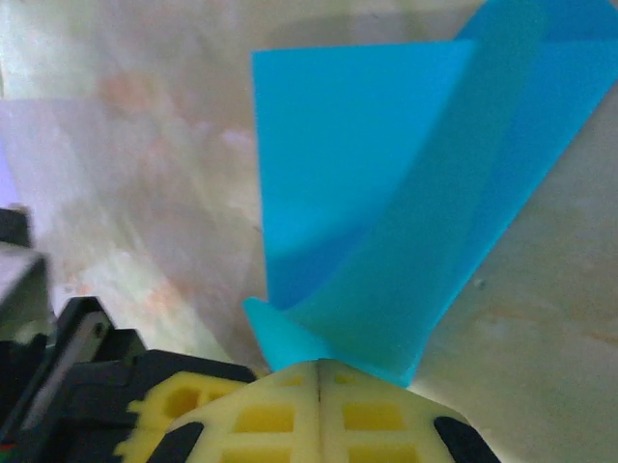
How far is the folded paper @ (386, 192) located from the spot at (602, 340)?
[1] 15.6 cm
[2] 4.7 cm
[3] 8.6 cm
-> 2
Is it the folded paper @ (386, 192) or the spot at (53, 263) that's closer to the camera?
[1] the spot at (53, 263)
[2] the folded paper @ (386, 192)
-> 2
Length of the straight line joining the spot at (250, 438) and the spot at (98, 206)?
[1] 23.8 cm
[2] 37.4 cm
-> 1
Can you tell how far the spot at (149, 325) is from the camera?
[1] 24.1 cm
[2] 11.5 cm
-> 1
